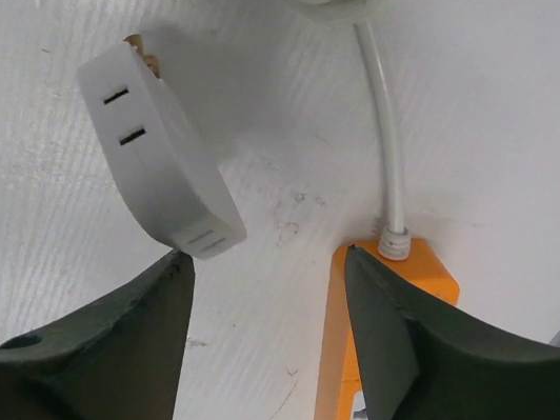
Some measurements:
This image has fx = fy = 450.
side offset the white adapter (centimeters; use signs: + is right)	-2.4
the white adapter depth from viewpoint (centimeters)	10.7
